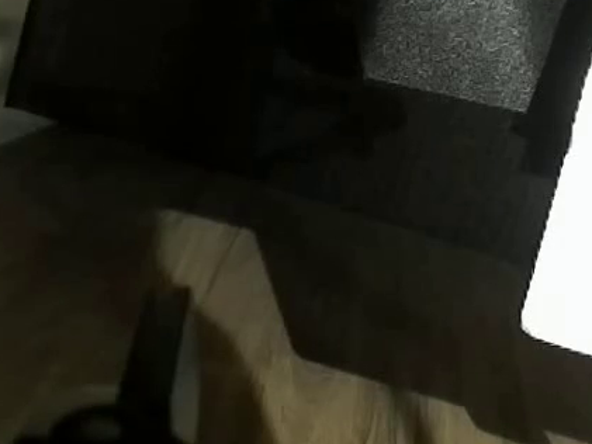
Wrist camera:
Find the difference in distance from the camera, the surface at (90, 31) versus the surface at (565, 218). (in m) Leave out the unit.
0.071

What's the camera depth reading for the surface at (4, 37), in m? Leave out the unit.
0.521

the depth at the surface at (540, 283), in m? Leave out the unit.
0.461

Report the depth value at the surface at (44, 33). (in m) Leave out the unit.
0.529

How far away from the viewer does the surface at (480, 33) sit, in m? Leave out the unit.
0.504

